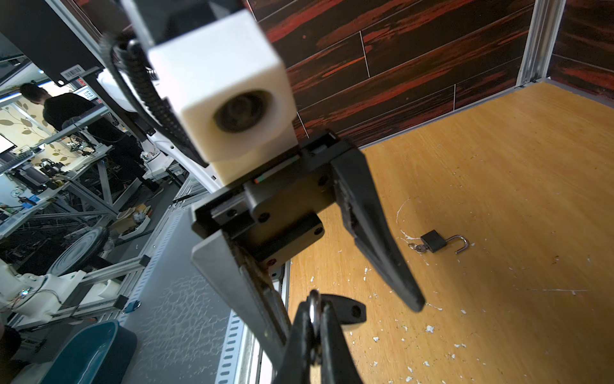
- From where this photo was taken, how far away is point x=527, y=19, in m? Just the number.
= 0.530
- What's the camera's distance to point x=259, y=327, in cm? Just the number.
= 9.8
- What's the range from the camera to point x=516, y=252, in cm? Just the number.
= 32.9
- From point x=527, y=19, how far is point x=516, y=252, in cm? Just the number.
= 57.0
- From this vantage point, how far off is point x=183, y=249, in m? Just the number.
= 0.662
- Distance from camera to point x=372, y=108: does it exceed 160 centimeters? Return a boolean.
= false
